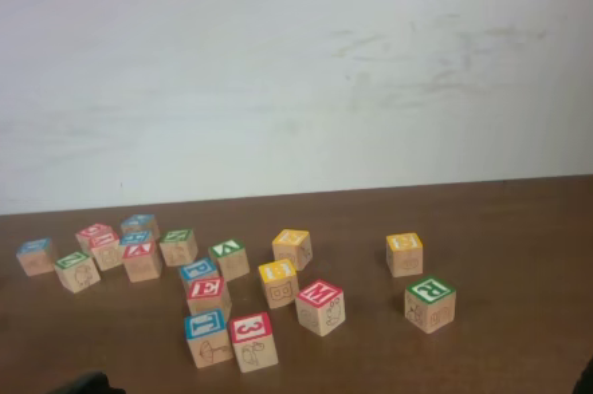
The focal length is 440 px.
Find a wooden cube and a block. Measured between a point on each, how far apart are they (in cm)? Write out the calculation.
Wooden cube: pixel (321, 310), depth ≈ 35.2 cm
Block: pixel (431, 295), depth ≈ 34.6 cm
Gap in the image plane ≈ 8.8 cm
Depth gap = 35.2 − 34.6 = 0.6 cm
Distance = √(gap in the image plane² + depth gap²) = √(8.8² + 0.6²) = 8.8 cm
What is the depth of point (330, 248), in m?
0.49
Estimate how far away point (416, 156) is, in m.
0.60
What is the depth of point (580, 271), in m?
0.41
